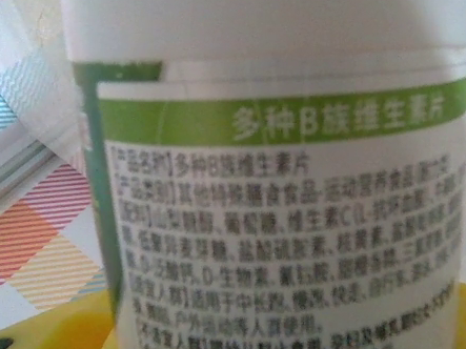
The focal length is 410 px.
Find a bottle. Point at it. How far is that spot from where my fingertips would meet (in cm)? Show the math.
Where the fingertips would meet: at (294, 293), depth: about 9.3 cm
Bottle: at (269, 36), depth: about 4.1 cm
Forward = object depth - fingertip depth = 4.1 - 9.3 = -5.2 cm
Right of the fingertips: about -0.3 cm
Down from the fingertips: about -4.5 cm
Straight-line distance = sqrt(forward^2 + right^2 + down^2) = sqrt((-5.2)^2 + (-0.3)^2 + (-4.5)^2) = 6.9 cm
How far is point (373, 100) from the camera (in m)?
0.043
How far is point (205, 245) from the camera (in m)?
0.043
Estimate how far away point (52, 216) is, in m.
0.619
